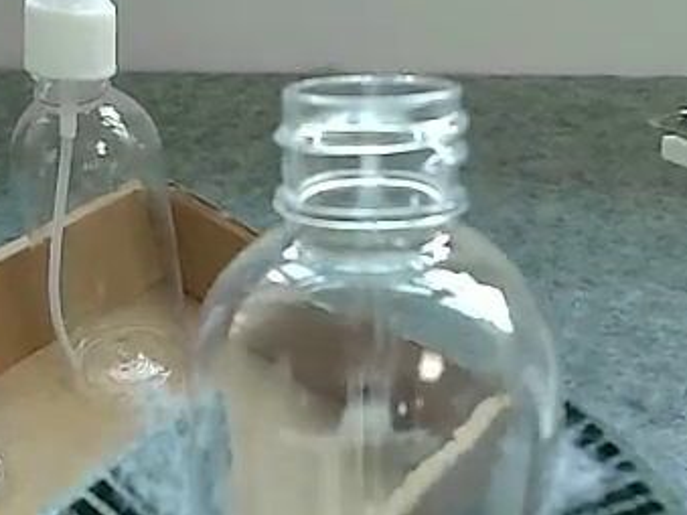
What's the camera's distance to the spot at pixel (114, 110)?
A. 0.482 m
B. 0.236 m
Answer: B
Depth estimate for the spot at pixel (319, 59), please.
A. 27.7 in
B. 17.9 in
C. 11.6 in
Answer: B
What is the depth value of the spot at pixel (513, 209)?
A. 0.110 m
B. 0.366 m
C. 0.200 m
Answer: B
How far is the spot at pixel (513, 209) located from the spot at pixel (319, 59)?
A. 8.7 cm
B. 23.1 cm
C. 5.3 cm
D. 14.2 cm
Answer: D
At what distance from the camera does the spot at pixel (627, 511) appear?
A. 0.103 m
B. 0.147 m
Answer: A
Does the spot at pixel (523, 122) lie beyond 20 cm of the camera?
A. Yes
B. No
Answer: A
